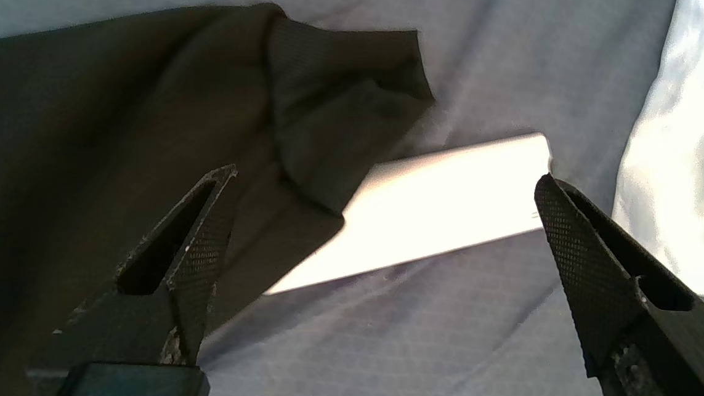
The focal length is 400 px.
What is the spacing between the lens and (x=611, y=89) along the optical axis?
0.235 metres

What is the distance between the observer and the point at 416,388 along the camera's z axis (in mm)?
198

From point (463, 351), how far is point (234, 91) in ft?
0.573

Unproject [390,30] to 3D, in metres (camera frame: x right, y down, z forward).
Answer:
(0.020, -0.087, 0.205)

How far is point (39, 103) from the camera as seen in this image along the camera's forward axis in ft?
0.546

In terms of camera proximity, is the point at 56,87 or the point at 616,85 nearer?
the point at 56,87

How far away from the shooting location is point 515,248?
0.218 meters

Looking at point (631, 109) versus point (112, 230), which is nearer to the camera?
point (112, 230)

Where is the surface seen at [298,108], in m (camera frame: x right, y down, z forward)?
(-0.027, -0.044, 0.195)

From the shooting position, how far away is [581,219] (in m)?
0.096

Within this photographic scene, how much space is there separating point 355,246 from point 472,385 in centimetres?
9.7

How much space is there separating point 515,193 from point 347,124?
0.328ft

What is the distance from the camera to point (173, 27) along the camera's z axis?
0.601ft

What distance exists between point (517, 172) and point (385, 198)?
76mm

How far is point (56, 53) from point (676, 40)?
12.93 inches

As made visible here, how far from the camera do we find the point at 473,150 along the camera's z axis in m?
0.213

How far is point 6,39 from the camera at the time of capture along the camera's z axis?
0.167 m

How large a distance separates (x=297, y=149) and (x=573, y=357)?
192 millimetres

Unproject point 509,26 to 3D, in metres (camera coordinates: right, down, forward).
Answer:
(0.089, -0.098, 0.223)

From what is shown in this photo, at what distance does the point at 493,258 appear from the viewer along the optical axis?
215 millimetres
